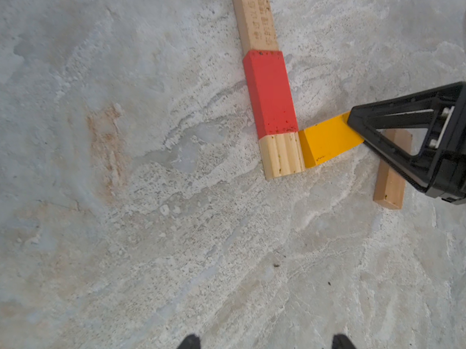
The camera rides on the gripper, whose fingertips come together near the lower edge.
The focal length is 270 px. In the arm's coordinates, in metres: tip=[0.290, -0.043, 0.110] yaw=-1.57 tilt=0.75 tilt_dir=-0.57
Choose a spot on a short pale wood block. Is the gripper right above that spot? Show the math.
Short pale wood block: pixel (282, 153)
Where the gripper would land: (201, 291)
Offset right in the picture ≈ 0.054 m
Offset up in the picture ≈ 0.092 m
Picture right, in the arm's axes = (cos(yaw), sin(yaw)) = (cos(-1.57), sin(-1.57)) = (0.001, -1.000)
Picture up, in the arm's axes = (-sin(yaw), cos(yaw)) = (1.000, 0.001)
Move = offset right × picture right + offset up × picture up = 0.054 × (0.001, -1.000) + 0.092 × (1.000, 0.001) = (0.092, -0.054) m
Target = tip + move = (0.290, -0.043) + (0.092, -0.054) = (0.382, -0.097) m
Distance to move = √(0.092² + (-0.054)²) = 0.107 m
Lined up (within 0.02 m)? 0.107 ≥ 0.02, so no
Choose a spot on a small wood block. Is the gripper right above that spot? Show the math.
Small wood block: pixel (392, 183)
Where the gripper would land: (201, 291)
Offset right in the picture ≈ 0.176 m
Offset up in the picture ≈ 0.079 m
Picture right, in the arm's axes = (cos(yaw), sin(yaw)) = (cos(-1.57), sin(-1.57)) = (0.001, -1.000)
Picture up, in the arm's axes = (-sin(yaw), cos(yaw)) = (1.000, 0.001)
Move = offset right × picture right + offset up × picture up = 0.176 × (0.001, -1.000) + 0.079 × (1.000, 0.001) = (0.079, -0.176) m
Target = tip + move = (0.290, -0.043) + (0.079, -0.176) = (0.369, -0.219) m
Distance to move = √(0.079² + (-0.176)²) = 0.193 m
Lined up (within 0.02 m)? 0.193 ≥ 0.02, so no
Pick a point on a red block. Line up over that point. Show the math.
Red block: pixel (269, 93)
Where the gripper would land: (201, 291)
Offset right in the picture ≈ 0.043 m
Offset up in the picture ≈ 0.133 m
Picture right, in the arm's axes = (cos(yaw), sin(yaw)) = (cos(-1.57), sin(-1.57)) = (0.001, -1.000)
Picture up, in the arm's axes = (-sin(yaw), cos(yaw)) = (1.000, 0.001)
Move = offset right × picture right + offset up × picture up = 0.043 × (0.001, -1.000) + 0.133 × (1.000, 0.001) = (0.133, -0.043) m
Target = tip + move = (0.290, -0.043) + (0.133, -0.043) = (0.423, -0.086) m
Distance to move = √(0.133² + (-0.043)²) = 0.140 m
Lined up already (within 0.02 m)? 0.140 ≥ 0.02, so no
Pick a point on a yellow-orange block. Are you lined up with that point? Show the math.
Yellow-orange block: pixel (326, 140)
Where the gripper would land: (201, 291)
Offset right in the picture ≈ 0.096 m
Offset up in the picture ≈ 0.107 m
Picture right, in the arm's axes = (cos(yaw), sin(yaw)) = (cos(-1.57), sin(-1.57)) = (0.001, -1.000)
Picture up, in the arm's axes = (-sin(yaw), cos(yaw)) = (1.000, 0.001)
Move = offset right × picture right + offset up × picture up = 0.096 × (0.001, -1.000) + 0.107 × (1.000, 0.001) = (0.107, -0.096) m
Target = tip + move = (0.290, -0.043) + (0.107, -0.096) = (0.397, -0.139) m
Distance to move = √(0.107² + (-0.096)²) = 0.144 m
Lined up (within 0.02 m)? 0.144 ≥ 0.02, so no
